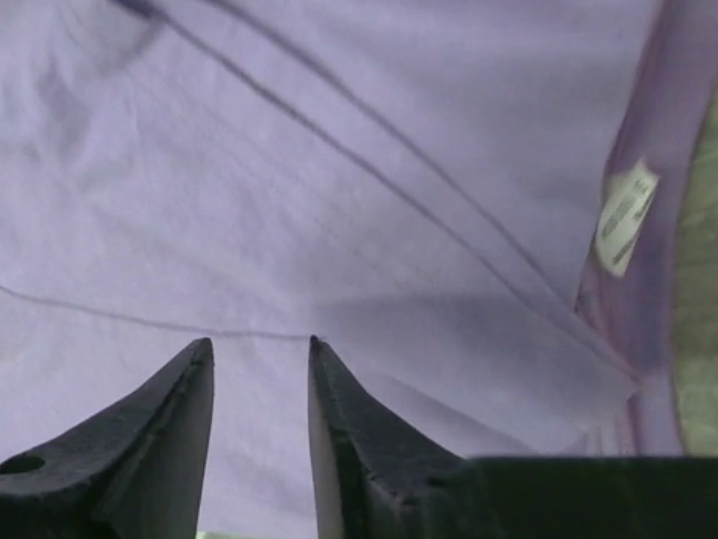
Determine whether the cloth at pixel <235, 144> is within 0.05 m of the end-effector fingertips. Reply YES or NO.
NO.
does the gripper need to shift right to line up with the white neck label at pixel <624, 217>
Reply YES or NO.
YES.
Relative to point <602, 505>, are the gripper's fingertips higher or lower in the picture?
Higher.
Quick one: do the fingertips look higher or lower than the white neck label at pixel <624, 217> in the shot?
Lower.
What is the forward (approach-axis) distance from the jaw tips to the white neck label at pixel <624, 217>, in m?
0.032 m.
